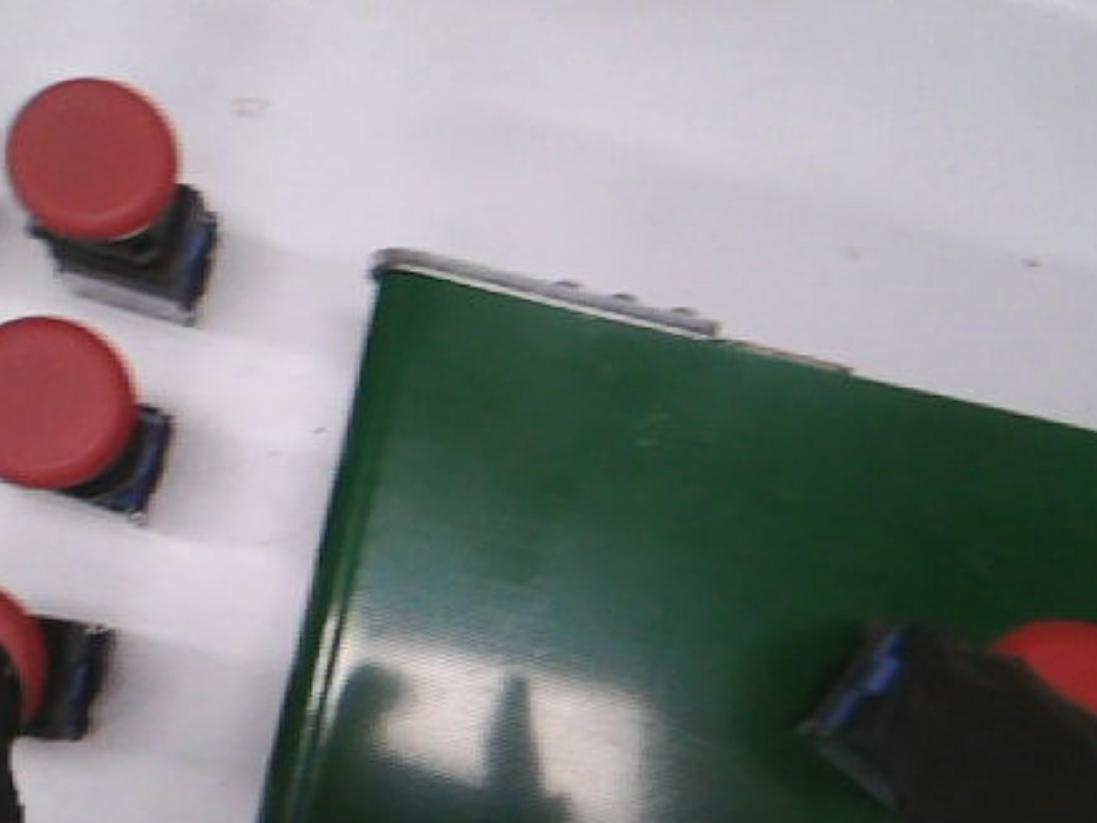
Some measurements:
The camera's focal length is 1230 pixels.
- width of the red button located at x=94, y=154: 0.036m
